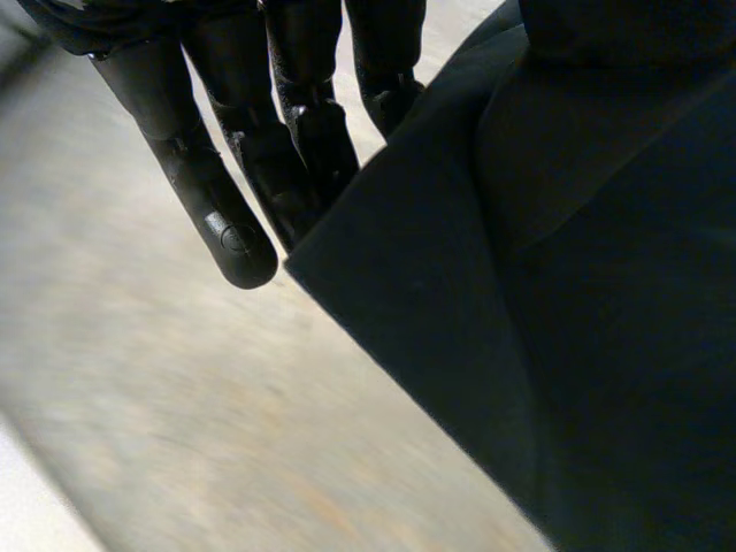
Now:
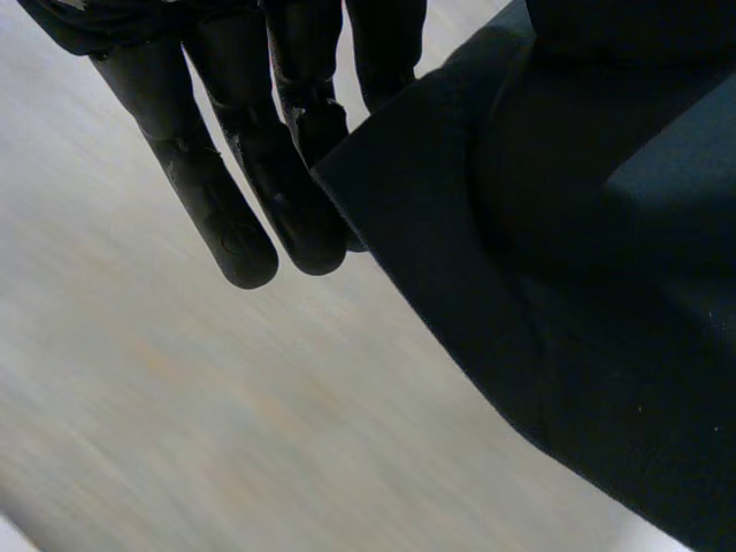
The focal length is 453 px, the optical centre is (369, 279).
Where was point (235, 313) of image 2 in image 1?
[391, 449]
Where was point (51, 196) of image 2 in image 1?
[219, 355]
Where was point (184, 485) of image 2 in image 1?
out of view
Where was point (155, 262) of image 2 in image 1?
[311, 406]
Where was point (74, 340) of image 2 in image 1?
[249, 491]
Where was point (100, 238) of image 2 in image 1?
[262, 389]
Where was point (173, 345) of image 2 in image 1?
[336, 489]
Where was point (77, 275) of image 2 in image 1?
[246, 426]
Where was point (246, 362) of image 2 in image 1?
[409, 502]
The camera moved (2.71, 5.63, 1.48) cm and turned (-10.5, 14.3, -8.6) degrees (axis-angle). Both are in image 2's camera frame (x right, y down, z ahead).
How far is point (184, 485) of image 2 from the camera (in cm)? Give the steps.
Same point in image 1: out of view, so can't triangulate
Depth: about 50.8 cm
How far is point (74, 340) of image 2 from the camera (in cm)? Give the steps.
Same point in image 1: (249, 491)
Lens distortion: small
Corrected for the turn = (249, 491) rotated by (10.5, -14.3, 8.6) degrees = (103, 385)
Shift in y = 385 - 340 = 45 px
Pixels from centre = 385 - 279 = 106 px
Depth = (focal length * move down - pixels from centre * move ahead) / shift = (453 * 5.63 - 106 * 1.48) / 45 = (2550.39 - 156.88) / 45 = 2393.51 / 45 = 53.2 cm
